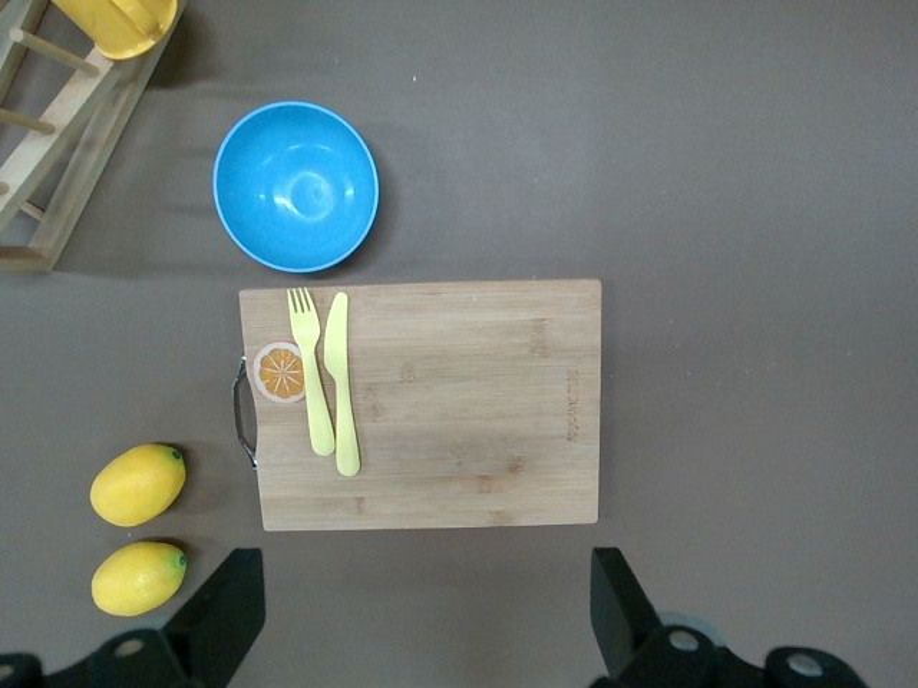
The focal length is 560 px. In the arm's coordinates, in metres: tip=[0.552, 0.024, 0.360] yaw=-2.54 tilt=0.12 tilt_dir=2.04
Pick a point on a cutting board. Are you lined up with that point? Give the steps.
Cutting board: at (474, 416)
Spot straight below the gripper: (458, 339)
Gap right in the image ≈ 0.014 m
Gap up in the image ≈ -0.074 m
Image right, in the arm's axes = (cos(yaw), sin(yaw)) = (cos(-2.54), sin(-2.54)) = (-0.824, -0.566)
Image up, in the arm's axes = (-sin(yaw), cos(yaw)) = (0.566, -0.824)
Move = gap right · image right + gap up · image up = 0.014 · (-0.824, -0.566) + (-0.074) · (0.566, -0.824) = (-0.053, 0.053) m
Goal = tip + move = (0.552, 0.024) + (-0.053, 0.053) = (0.499, 0.077) m
Length of the move = √((-0.053)² + 0.053²) = 0.075 m
Lined up (within 0.02 m)? 0.075 ≥ 0.02, so no
